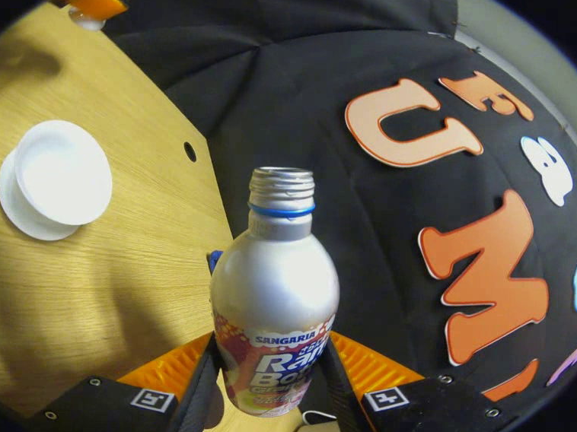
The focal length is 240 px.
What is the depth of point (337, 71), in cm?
52.2
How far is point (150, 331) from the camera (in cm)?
21.2
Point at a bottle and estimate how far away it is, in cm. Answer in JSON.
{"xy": [275, 304], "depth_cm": 8.6}
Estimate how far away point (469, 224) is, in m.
0.33
